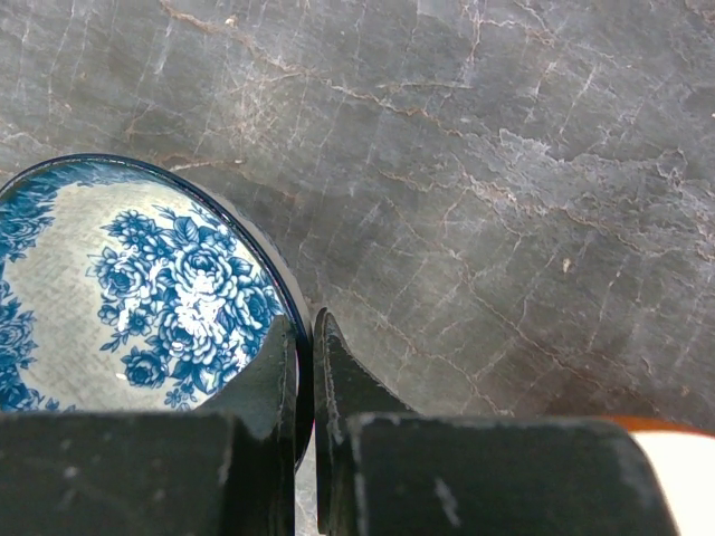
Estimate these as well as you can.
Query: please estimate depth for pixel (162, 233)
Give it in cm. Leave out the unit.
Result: 16.6
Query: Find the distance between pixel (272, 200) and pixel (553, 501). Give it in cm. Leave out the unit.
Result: 18.5
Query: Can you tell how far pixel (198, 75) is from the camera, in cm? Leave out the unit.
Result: 19.7
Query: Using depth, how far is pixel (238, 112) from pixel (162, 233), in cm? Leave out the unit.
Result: 6.5
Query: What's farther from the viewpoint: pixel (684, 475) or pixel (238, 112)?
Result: pixel (238, 112)
